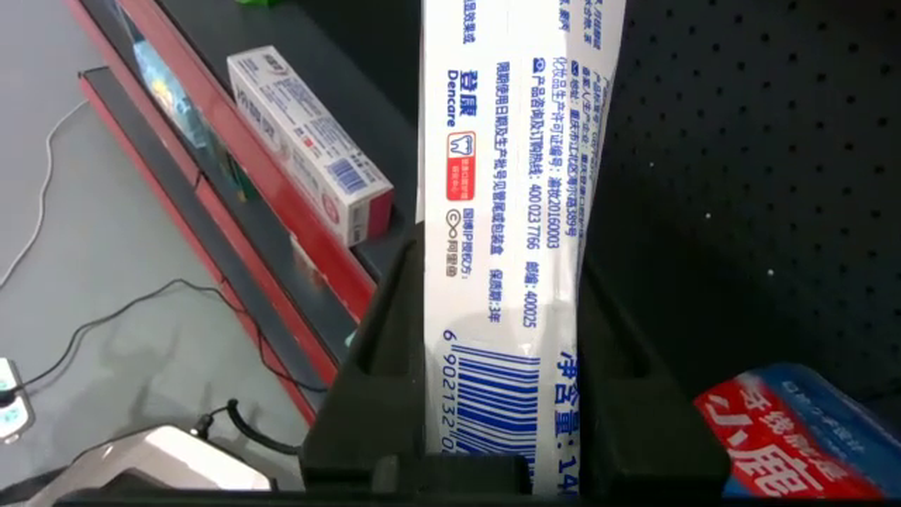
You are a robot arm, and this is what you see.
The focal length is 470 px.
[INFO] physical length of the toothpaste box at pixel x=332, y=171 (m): 0.200
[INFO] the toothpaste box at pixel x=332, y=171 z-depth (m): 0.355
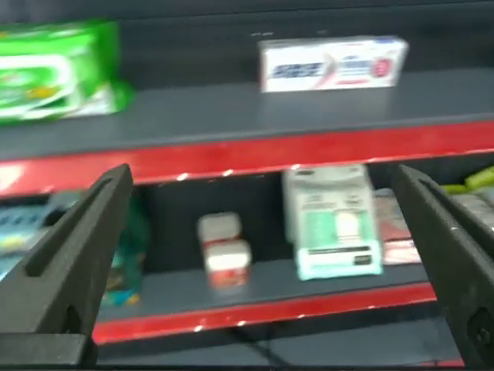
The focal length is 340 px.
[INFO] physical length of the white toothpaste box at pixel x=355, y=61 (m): 0.191
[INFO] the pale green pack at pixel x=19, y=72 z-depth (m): 0.399
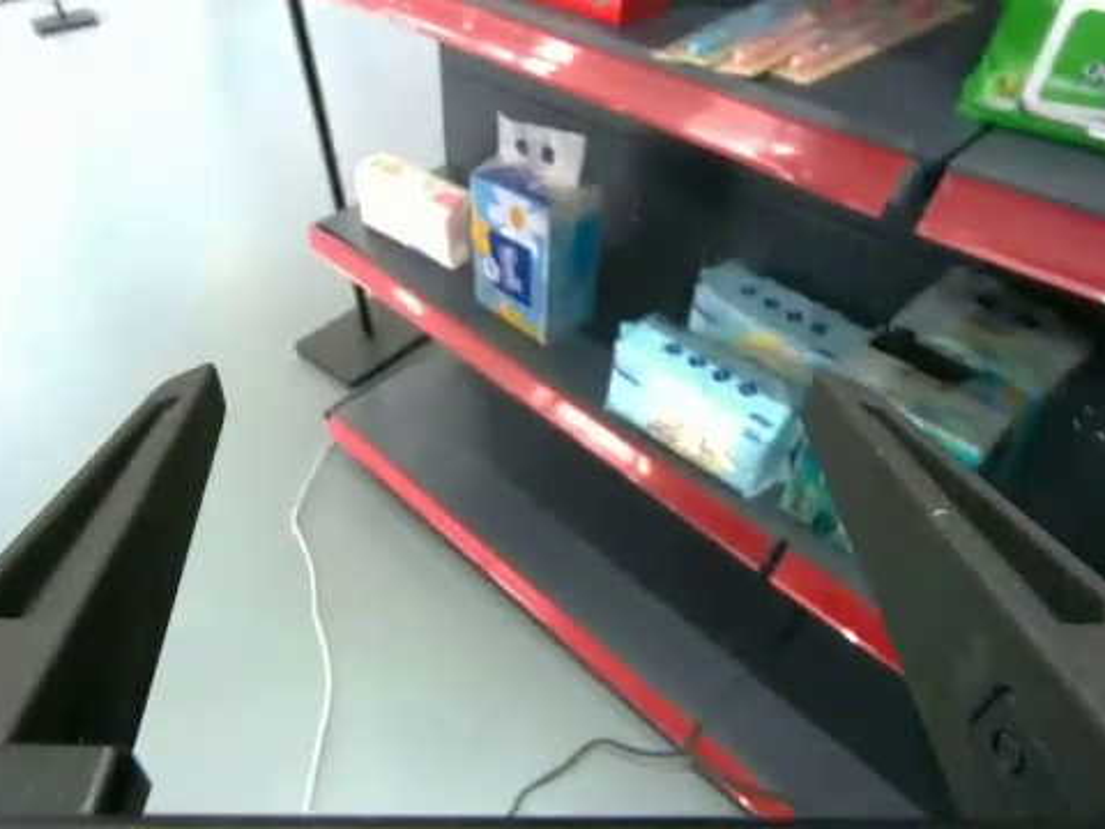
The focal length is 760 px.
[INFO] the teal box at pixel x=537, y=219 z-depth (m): 0.926
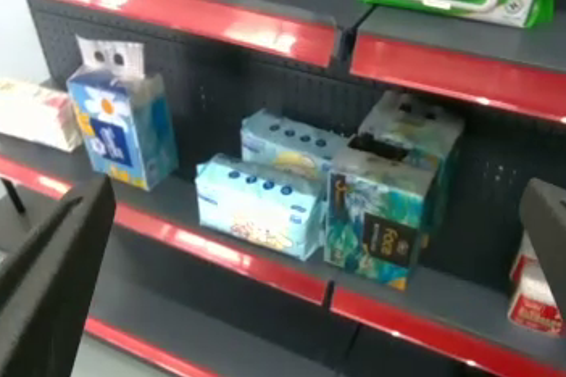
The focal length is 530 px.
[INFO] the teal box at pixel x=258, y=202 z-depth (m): 0.844
